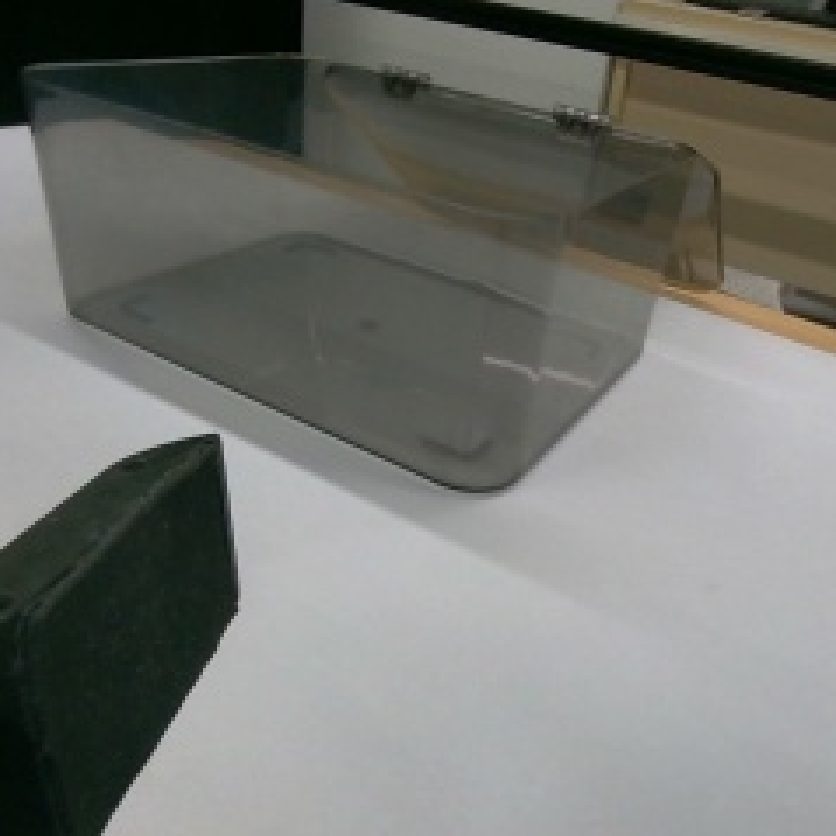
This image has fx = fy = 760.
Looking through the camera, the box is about 22.9 centimetres away.
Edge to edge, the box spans 25.2 centimetres.
